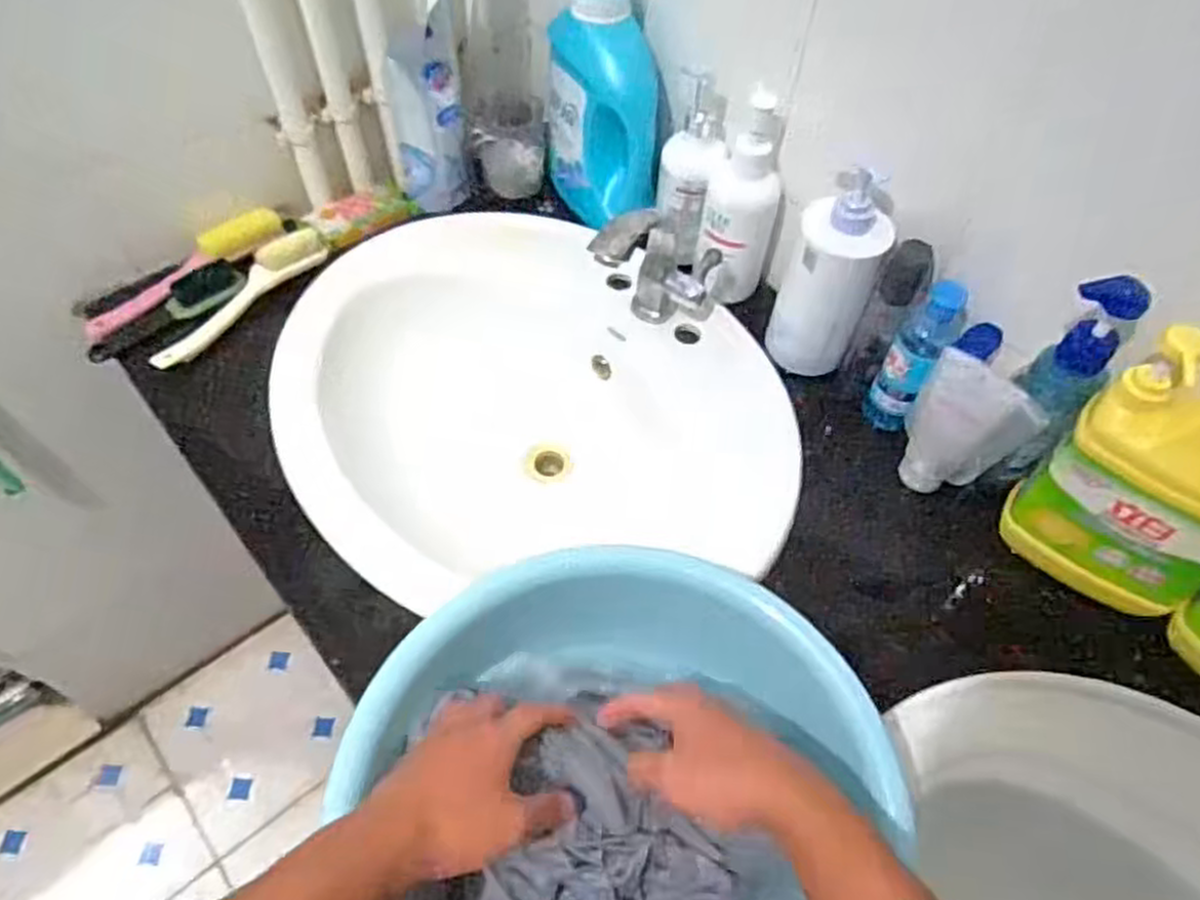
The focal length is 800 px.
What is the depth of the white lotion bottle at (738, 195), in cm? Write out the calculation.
Edge pixels: (769, 90), (718, 301)
Physical span across the view ≈ 21.4 cm
Span in pixels = √((769 - 718)² + (301 - 90)²) = 217 px
Distance = focal length · physical span / span in pixels = 800 · 21.4 / 217 = 78.9 cm
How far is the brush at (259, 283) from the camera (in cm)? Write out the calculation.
Edge pixels: (148, 362), (322, 232)
Physical span across the view ≈ 22.0 cm
Span in pixels = √((322 - 148)² + (362 - 232)²) = 217 px
Distance = focal length · physical span / span in pixels = 800 · 22.0 / 217 = 81.1 cm
